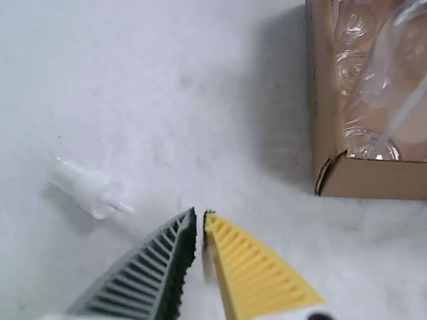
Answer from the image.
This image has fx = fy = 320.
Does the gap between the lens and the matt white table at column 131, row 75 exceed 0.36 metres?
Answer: no
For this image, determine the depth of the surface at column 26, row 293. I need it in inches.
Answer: 5.9 inches
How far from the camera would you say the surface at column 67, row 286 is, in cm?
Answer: 15.0 centimetres
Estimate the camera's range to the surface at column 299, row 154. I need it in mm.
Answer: 169 millimetres
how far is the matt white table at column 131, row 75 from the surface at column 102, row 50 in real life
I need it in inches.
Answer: 1.1 inches
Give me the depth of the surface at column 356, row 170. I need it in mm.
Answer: 128 millimetres
